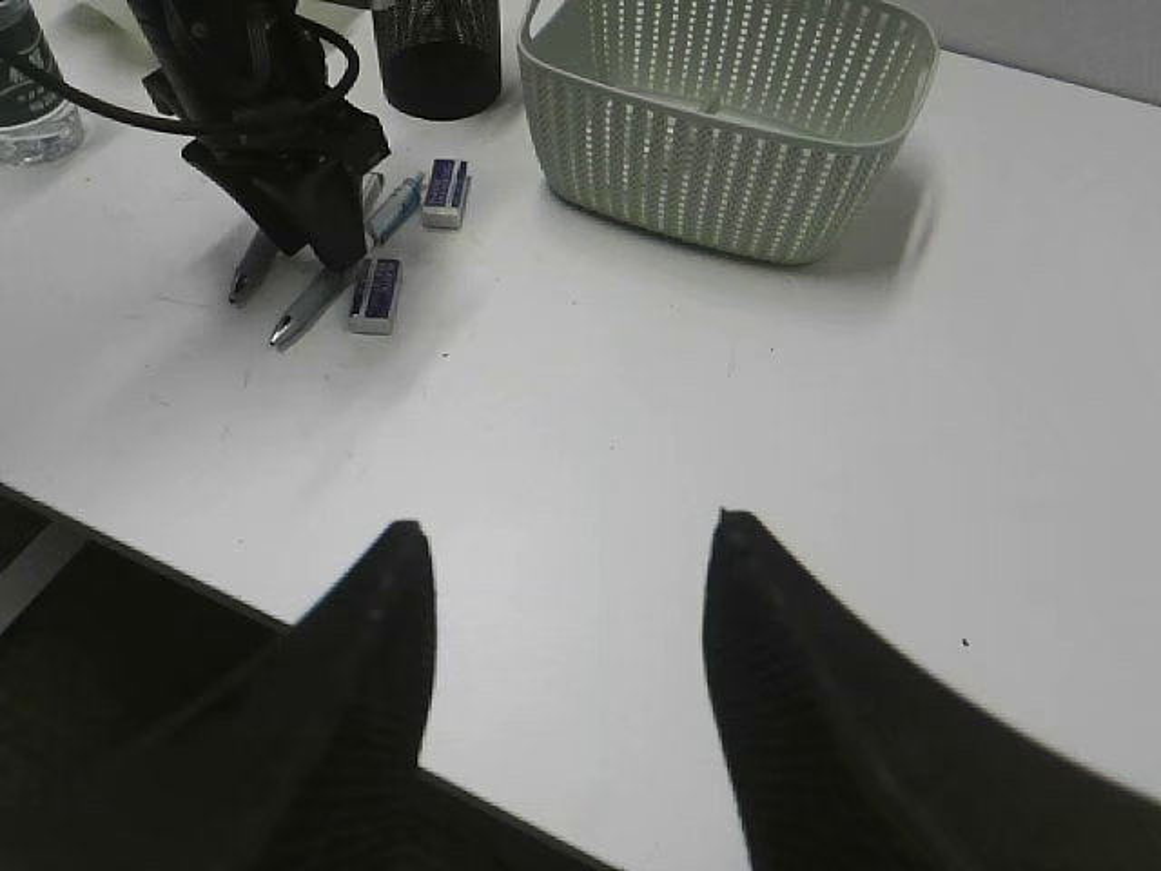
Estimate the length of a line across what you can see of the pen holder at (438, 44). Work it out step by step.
Real size ≈ 7.3 cm
Edge pixels: (380, 59), (499, 59)
Size in pixels = 499 − 380 = 119 px
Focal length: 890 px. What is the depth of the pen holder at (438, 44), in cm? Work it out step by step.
Distance = focal length × real size ÷ size in pixels = 890 × 7.3 ÷ 119 = 54.6 cm
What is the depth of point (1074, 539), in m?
0.389
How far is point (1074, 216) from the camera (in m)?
0.519
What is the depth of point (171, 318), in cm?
45.2
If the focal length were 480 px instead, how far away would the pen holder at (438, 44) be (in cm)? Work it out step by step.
Distance = focal length × real size ÷ size in pixels = 480 × 7.3 ÷ 119 = 29.4 cm
